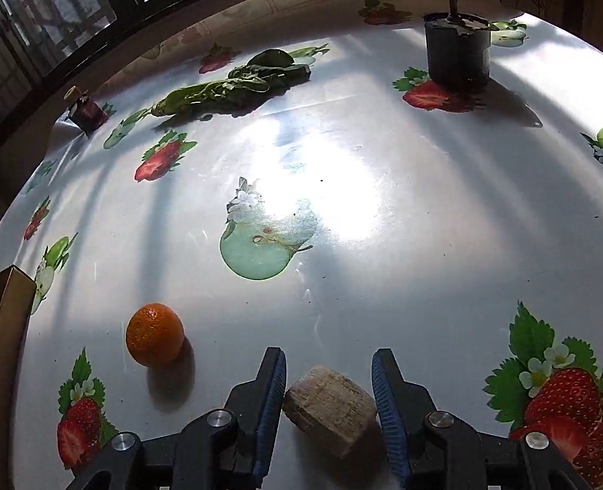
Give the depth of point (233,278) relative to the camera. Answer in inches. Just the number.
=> 7.1
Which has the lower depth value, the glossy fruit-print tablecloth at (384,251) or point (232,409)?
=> point (232,409)
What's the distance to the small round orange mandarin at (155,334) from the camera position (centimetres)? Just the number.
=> 14.5
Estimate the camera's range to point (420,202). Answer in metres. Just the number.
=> 0.173
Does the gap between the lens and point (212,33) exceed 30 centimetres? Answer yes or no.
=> Yes
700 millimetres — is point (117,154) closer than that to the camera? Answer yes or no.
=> Yes
